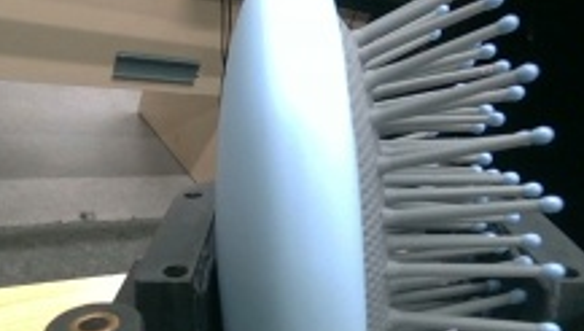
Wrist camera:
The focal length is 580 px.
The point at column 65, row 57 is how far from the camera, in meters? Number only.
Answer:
1.3
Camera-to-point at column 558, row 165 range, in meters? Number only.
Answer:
1.2
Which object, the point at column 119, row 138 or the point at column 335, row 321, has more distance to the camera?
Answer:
point at column 119, row 138
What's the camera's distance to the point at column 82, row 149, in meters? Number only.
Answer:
1.7
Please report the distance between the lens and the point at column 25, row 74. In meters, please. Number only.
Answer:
1.2
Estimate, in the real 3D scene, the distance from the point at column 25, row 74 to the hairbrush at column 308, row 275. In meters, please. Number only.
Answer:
1.3
